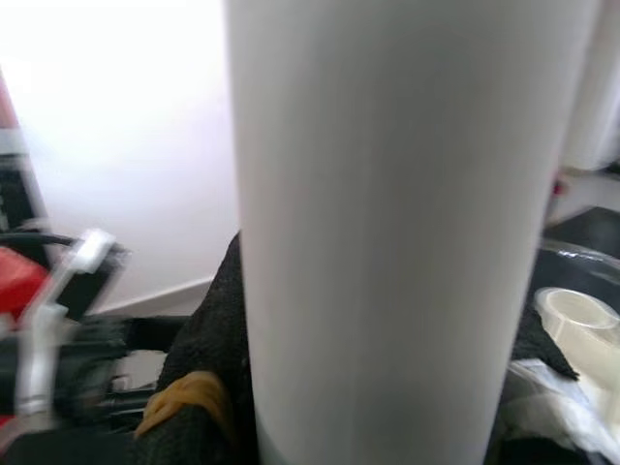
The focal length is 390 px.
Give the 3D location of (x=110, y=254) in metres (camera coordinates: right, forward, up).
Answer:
(-0.116, 0.223, -0.015)

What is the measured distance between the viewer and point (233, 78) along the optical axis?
56 mm

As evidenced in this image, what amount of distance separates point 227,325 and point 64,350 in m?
0.197

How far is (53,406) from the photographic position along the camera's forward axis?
0.705 ft

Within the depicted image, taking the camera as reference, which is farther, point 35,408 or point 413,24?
point 35,408

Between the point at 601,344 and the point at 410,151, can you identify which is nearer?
the point at 410,151

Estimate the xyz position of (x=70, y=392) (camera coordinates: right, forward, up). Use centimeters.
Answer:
(-13.5, 21.6, -9.2)

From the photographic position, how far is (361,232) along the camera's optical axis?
53mm

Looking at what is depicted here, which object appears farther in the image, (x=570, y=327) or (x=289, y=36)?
(x=570, y=327)

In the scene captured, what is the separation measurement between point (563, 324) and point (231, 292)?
0.355 metres

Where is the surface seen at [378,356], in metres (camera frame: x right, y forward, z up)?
(0.010, 0.058, -0.019)

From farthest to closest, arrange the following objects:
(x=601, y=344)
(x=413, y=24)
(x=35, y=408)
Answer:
1. (x=601, y=344)
2. (x=35, y=408)
3. (x=413, y=24)

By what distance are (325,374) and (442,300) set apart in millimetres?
21

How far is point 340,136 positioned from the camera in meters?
0.050

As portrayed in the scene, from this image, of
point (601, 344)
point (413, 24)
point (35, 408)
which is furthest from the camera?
point (601, 344)

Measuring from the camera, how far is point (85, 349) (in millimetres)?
218

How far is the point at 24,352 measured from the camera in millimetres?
209

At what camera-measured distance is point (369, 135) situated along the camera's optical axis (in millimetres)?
49

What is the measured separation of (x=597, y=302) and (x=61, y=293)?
0.405m

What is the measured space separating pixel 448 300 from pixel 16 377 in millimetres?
248

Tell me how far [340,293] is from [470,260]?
18 mm

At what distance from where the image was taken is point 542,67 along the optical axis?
48 millimetres

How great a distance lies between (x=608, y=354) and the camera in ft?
0.995
